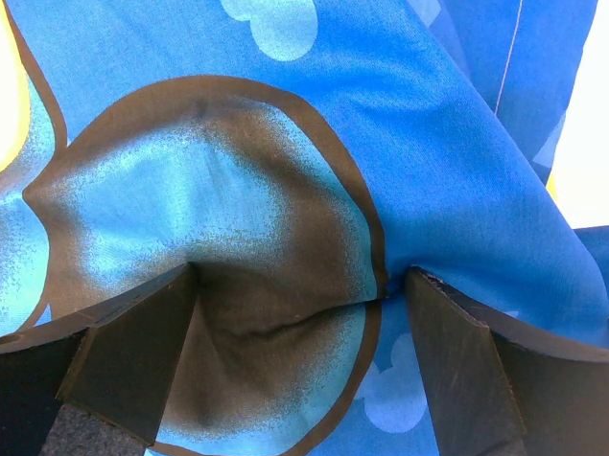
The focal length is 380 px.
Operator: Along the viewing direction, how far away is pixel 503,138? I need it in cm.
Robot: 13.2 centimetres
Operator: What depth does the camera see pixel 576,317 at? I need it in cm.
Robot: 14.6 centimetres
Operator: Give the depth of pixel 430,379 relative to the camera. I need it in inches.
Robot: 4.6 inches
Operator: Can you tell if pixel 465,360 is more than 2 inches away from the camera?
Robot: yes
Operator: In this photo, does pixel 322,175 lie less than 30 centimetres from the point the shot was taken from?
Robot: yes
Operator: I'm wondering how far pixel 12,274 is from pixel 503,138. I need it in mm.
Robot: 192 millimetres
